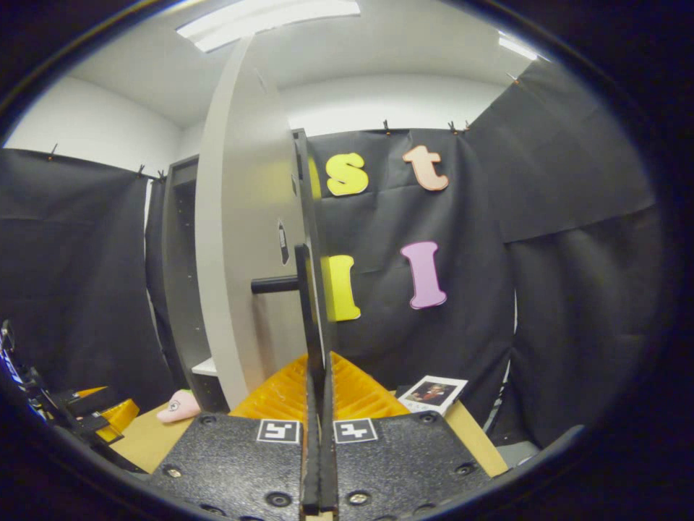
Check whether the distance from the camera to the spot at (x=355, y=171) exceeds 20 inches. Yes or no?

Yes

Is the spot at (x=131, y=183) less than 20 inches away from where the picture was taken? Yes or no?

No

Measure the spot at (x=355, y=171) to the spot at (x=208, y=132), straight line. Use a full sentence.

Between the spot at (x=355, y=171) and the spot at (x=208, y=132), the distance is 43.3 inches.

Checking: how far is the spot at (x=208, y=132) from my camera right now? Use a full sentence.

From the viewpoint of this photo, the spot at (x=208, y=132) is 4.9 inches away.

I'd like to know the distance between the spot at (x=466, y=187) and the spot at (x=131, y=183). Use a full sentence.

The vector from the spot at (x=466, y=187) to the spot at (x=131, y=183) has a length of 71.4 inches.

